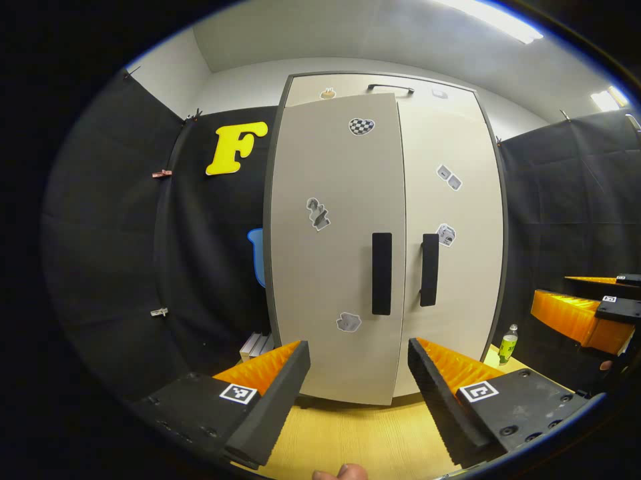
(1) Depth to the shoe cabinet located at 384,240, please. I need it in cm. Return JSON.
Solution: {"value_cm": 34}
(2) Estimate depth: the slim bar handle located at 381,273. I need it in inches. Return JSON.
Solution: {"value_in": 13}
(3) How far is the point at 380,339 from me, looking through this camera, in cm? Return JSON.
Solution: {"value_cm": 37}
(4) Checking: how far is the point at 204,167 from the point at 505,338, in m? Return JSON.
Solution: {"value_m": 1.55}
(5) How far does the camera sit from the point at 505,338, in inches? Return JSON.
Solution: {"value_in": 18}
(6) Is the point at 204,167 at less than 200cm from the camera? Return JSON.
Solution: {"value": true}
